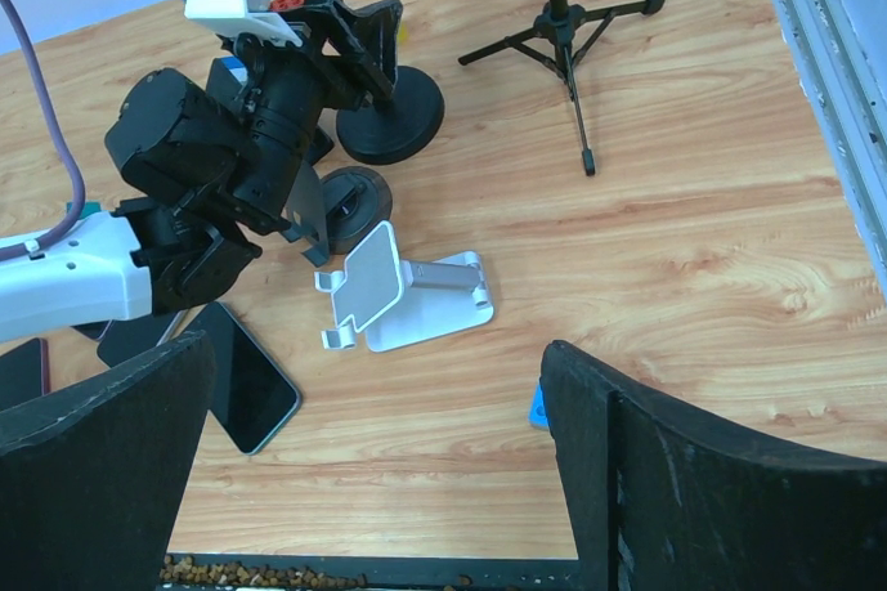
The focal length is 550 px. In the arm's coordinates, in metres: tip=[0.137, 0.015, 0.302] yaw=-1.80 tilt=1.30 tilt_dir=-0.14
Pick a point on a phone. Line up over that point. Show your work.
Phone: at (255, 394)
Spot straight below the gripper: (508, 454)
Gap right in the image ≈ -0.215 m
Gap up in the image ≈ 0.056 m
Image right, in the arm's axes = (cos(yaw), sin(yaw)) = (cos(-1.80), sin(-1.80)) = (-0.227, -0.974)
Image up, in the arm's axes = (-sin(yaw), cos(yaw)) = (0.974, -0.227)
Move = gap right · image right + gap up · image up = -0.215 · (-0.227, -0.974) + 0.056 · (0.974, -0.227) = (0.103, 0.197) m
Target = tip + move = (0.137, 0.015) + (0.103, 0.197) = (0.240, 0.212) m
Length of the move = √(0.103² + 0.197²) = 0.222 m
Already lined up (within 0.02 m)? 0.222 ≥ 0.02, so no
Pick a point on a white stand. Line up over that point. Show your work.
White stand: at (392, 287)
Spot straight below the gripper: (508, 454)
Gap right in the image ≈ -0.061 m
Gap up in the image ≈ 0.103 m
Image right, in the arm's axes = (cos(yaw), sin(yaw)) = (cos(-1.80), sin(-1.80)) = (-0.227, -0.974)
Image up, in the arm's axes = (-sin(yaw), cos(yaw)) = (0.974, -0.227)
Move = gap right · image right + gap up · image up = -0.061 · (-0.227, -0.974) + 0.103 · (0.974, -0.227) = (0.114, 0.036) m
Target = tip + move = (0.137, 0.015) + (0.114, 0.036) = (0.251, 0.051) m
Length of the move = √(0.114² + 0.036²) = 0.120 m
Already lined up (within 0.02 m)? 0.120 ≥ 0.02, so no
